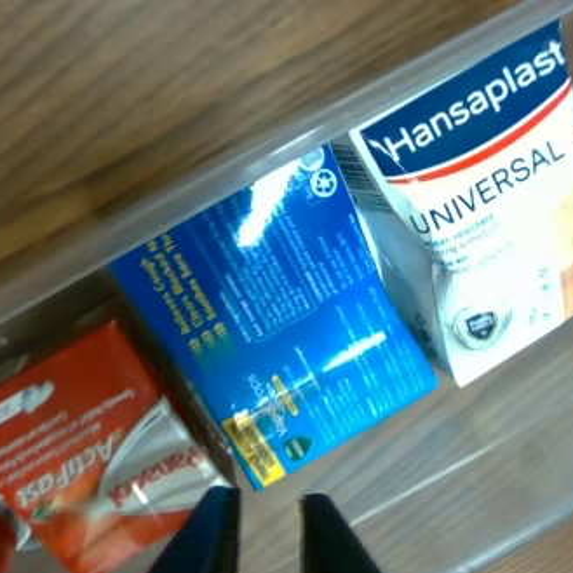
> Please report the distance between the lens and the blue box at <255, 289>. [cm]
18.8 centimetres
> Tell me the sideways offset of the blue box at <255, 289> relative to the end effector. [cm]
left 0.3 centimetres
